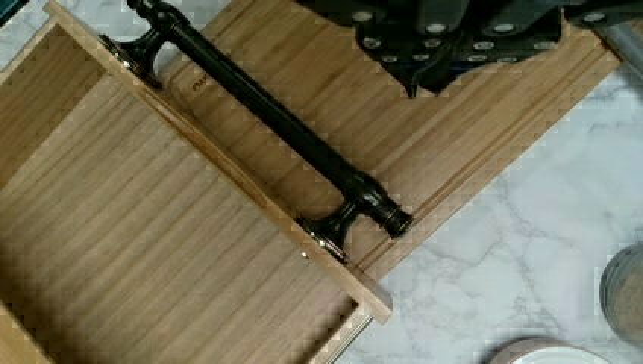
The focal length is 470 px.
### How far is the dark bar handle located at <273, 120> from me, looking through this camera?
approx. 38.0 cm

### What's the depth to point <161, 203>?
approx. 44.2 cm

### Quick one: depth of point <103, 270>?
approx. 44.2 cm

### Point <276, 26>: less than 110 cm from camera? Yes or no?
yes

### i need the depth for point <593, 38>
approx. 41.2 cm

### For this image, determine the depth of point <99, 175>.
approx. 45.3 cm

